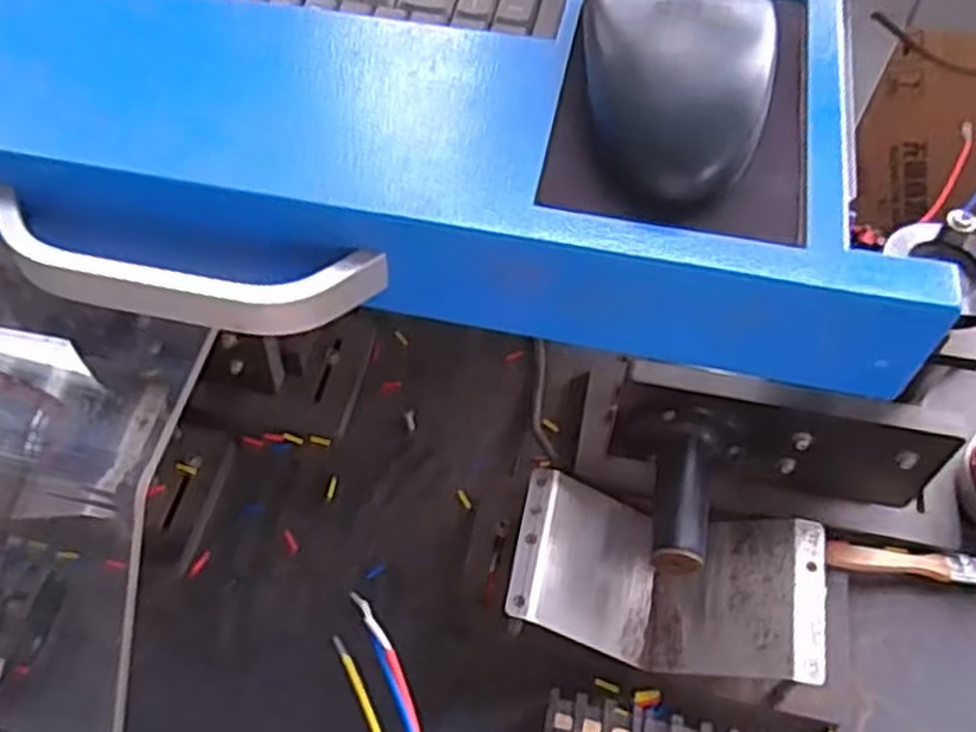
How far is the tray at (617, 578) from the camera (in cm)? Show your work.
Endpoints: (512, 553), (826, 616)
Physical size ≈ 19.9 cm
Size in pixels = √((826 − 512)² + (616 − 553)²) = 320 px
Focal length ≈ 870 px
Distance = focal length × physical size ÷ size in pixels = 870 × 19.9 ÷ 320 = 54.1 cm
